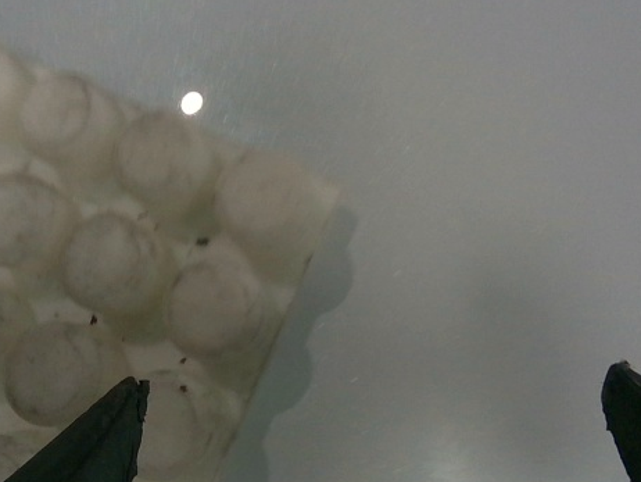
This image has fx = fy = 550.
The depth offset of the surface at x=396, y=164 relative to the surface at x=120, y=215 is 2.6 cm.
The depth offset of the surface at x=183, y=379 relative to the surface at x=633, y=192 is -2.9 cm.
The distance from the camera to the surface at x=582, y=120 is 17.0 cm.
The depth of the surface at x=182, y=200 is 14.4 cm.
